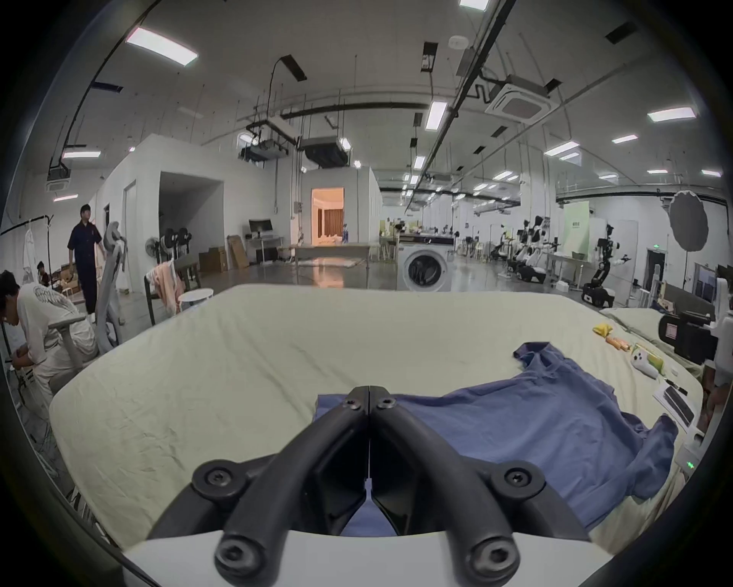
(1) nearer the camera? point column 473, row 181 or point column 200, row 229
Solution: Point column 200, row 229.
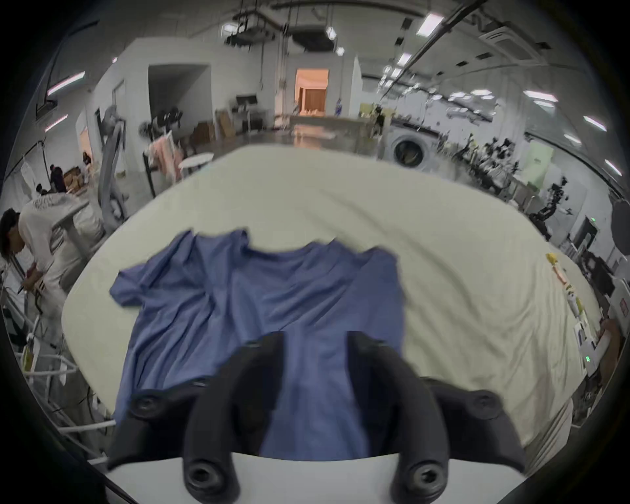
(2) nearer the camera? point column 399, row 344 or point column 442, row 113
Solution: Point column 399, row 344.
